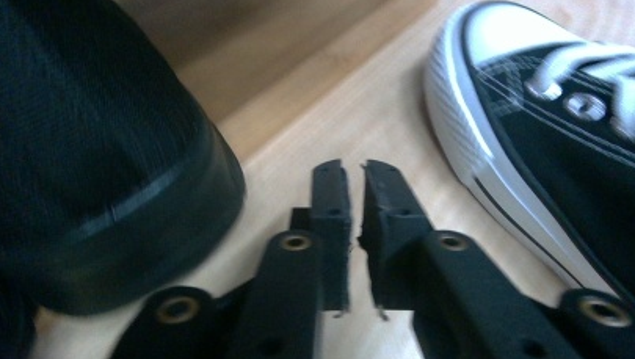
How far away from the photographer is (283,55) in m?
0.206

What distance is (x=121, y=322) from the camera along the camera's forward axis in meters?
0.125

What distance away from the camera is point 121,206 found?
88mm

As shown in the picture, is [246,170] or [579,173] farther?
[246,170]

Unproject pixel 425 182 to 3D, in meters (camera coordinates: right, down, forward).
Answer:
(0.051, 0.001, 0.158)

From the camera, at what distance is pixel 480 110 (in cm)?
13.4

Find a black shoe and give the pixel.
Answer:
(99, 148)

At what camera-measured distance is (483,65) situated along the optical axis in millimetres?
139

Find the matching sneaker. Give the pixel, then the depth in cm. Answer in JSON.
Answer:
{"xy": [555, 123], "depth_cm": 11.8}

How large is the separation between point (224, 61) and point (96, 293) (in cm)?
14.7

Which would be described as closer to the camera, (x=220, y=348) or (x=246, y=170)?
(x=220, y=348)

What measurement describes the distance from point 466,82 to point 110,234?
0.454ft

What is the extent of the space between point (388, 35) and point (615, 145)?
147 millimetres

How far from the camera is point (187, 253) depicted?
4.26 inches

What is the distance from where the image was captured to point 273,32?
21.9cm

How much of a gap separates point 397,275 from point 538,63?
0.363 feet

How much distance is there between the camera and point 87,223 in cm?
8.6

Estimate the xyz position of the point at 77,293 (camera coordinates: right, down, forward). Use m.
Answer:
(-0.068, 0.033, 0.097)

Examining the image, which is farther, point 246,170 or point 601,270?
point 246,170
